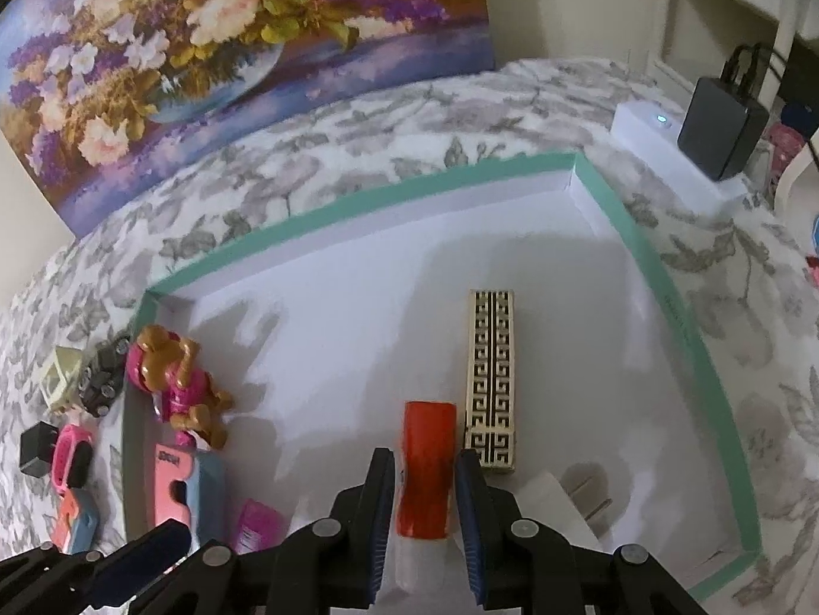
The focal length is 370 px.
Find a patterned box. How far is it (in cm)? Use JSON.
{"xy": [491, 378], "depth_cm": 14.7}
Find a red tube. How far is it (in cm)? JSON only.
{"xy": [427, 467], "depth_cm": 12.7}
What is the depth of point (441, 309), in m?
0.181
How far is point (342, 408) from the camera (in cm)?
17.0
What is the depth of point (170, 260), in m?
0.235
